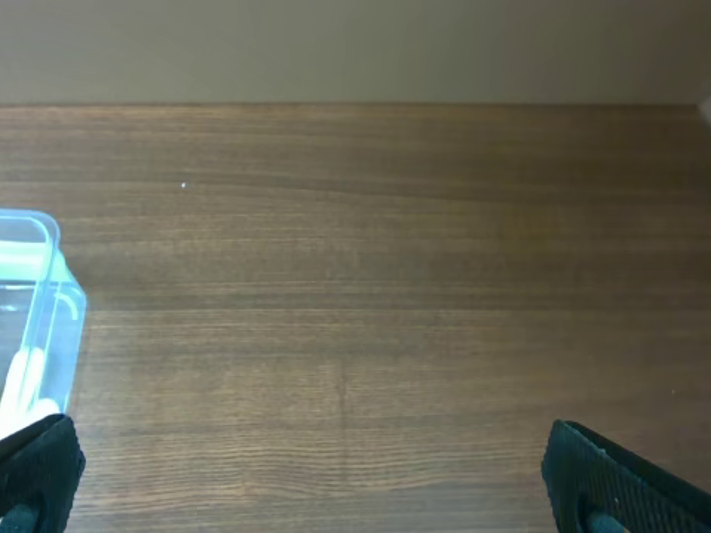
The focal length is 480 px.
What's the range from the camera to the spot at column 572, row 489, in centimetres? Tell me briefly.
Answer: The camera is separated from the spot at column 572, row 489 by 8.9 cm.
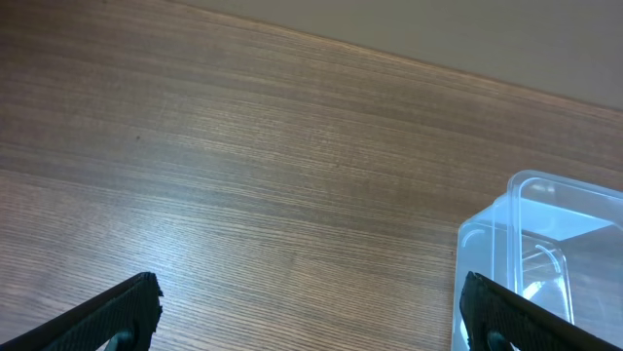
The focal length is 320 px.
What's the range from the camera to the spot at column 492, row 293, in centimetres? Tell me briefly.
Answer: The camera is separated from the spot at column 492, row 293 by 8.0 cm.
